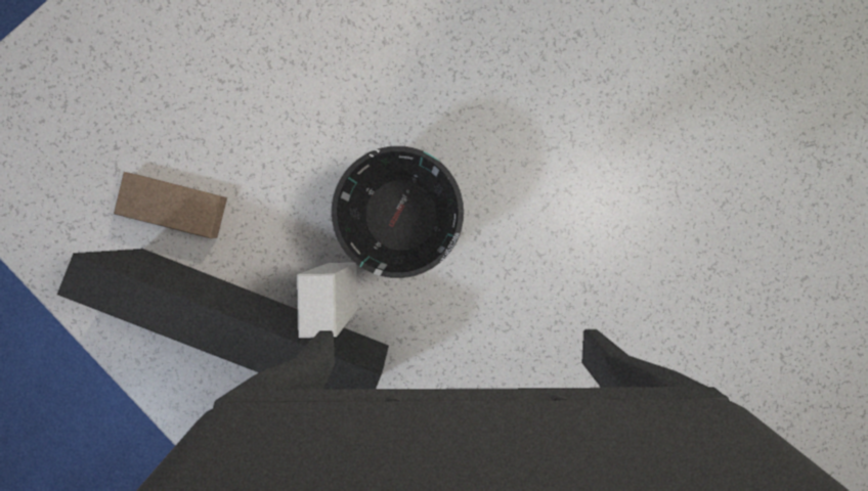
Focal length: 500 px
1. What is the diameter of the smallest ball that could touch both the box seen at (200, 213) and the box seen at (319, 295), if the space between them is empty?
0.066 m.
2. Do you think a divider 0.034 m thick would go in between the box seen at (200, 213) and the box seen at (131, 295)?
Nope.
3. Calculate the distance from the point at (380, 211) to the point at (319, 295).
0.085 m.
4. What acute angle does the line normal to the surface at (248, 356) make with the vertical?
0°.
